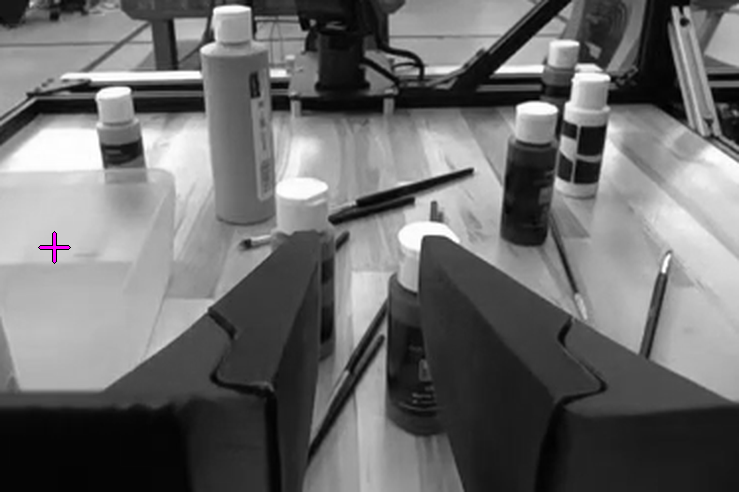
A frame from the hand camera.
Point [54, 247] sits 36.3 centimetres from the gripper's fingertips.
